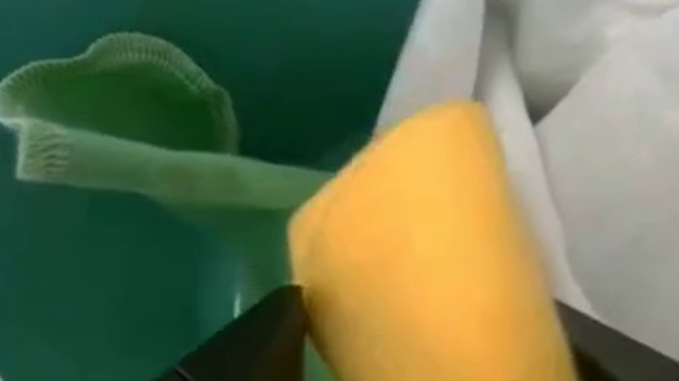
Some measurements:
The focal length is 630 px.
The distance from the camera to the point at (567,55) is 0.119 m.
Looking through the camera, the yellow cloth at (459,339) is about 0.074 m away.
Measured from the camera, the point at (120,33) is 0.143 m away.
